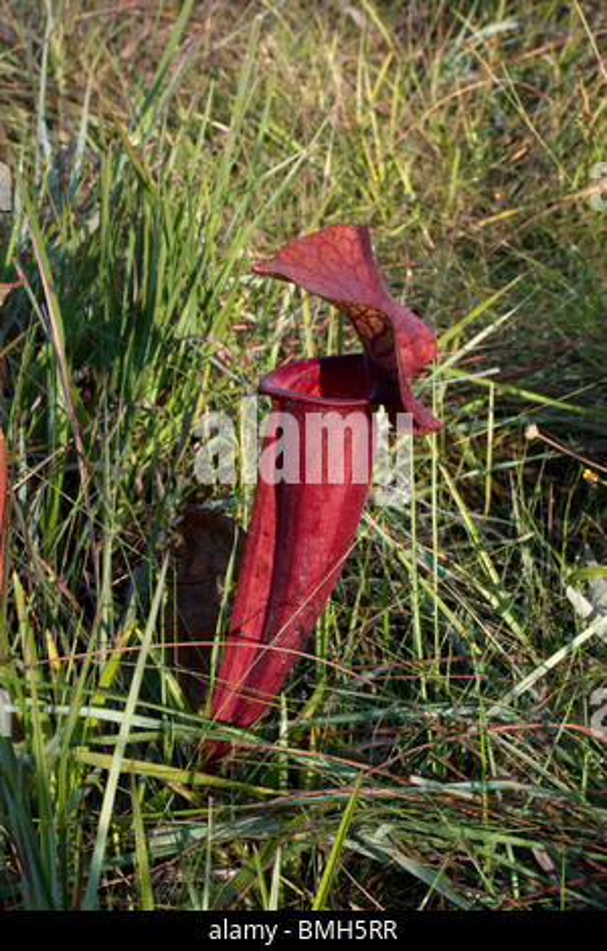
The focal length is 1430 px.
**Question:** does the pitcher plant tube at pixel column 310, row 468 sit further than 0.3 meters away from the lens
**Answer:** Yes

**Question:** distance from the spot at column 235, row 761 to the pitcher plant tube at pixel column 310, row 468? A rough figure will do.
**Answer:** 0.15 meters

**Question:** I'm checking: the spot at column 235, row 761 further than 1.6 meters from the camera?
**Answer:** No

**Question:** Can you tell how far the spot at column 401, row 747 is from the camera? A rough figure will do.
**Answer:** 0.67 meters

